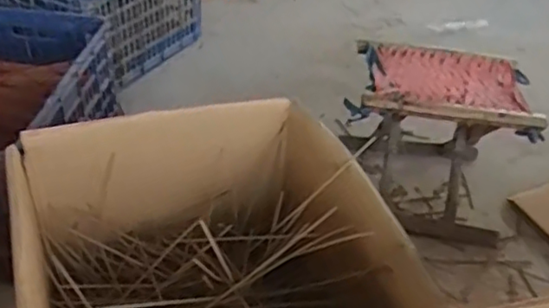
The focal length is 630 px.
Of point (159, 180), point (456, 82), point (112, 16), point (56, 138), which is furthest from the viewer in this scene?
point (112, 16)

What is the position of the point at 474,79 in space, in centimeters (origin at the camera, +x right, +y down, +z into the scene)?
(37.4, -14.0, 117.0)

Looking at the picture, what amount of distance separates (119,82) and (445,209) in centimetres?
78.4

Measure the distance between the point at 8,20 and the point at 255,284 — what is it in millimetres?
1048

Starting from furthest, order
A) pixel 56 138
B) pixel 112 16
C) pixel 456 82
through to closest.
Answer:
pixel 112 16 > pixel 456 82 > pixel 56 138

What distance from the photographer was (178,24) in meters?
1.632

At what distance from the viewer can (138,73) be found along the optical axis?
1.507 metres

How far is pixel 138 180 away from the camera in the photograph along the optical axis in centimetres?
83.4

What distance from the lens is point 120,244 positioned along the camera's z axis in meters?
0.799

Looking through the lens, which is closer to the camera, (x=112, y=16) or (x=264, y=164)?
(x=264, y=164)

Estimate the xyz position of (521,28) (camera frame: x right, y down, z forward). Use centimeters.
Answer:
(71.4, -36.4, 181.3)

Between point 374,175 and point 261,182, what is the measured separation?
0.476m

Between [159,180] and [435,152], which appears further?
[435,152]

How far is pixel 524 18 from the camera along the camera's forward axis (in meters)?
1.864

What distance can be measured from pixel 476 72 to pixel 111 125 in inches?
28.96

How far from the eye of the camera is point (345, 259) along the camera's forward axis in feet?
2.132

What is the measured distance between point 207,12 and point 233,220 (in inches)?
39.25

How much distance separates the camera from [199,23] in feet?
5.477

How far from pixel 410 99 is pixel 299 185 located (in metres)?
0.402

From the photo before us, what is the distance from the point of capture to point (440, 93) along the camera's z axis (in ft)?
3.610

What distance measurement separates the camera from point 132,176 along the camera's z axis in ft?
2.710

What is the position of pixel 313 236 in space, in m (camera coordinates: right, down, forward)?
(0.042, 0.091, 0.692)

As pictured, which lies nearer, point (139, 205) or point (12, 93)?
point (139, 205)
